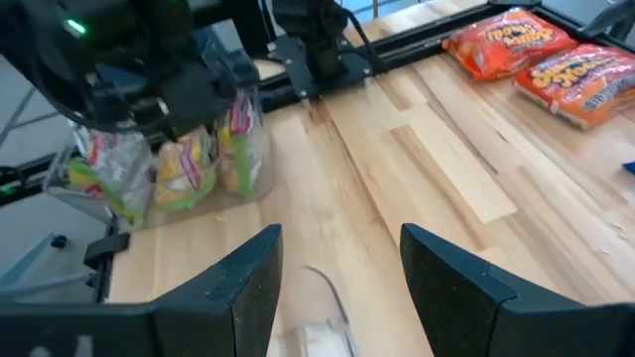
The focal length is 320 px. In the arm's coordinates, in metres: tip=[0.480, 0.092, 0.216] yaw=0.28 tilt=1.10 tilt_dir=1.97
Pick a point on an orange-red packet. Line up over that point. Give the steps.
Orange-red packet: pixel (580, 83)
Where the gripper would land: below the picture
Offset right in the picture ≈ 0.276 m
Offset up in the picture ≈ 0.282 m
Picture right, in the arm's axes = (cos(yaw), sin(yaw)) = (cos(0.28), sin(0.28)) = (0.961, 0.276)
Picture up, in the arm's axes = (-sin(yaw), cos(yaw)) = (-0.276, 0.961)
Move = offset right × picture right + offset up × picture up = 0.276 × (0.961, 0.276) + 0.282 × (-0.276, 0.961) = (0.187, 0.347) m
New position = tip + move = (0.480, 0.092) + (0.187, 0.347) = (0.667, 0.439) m
Distance to move = √(0.187² + 0.347²) = 0.394 m
Lined up to begin with (within 0.02 m)? 0.394 ≥ 0.02, so no
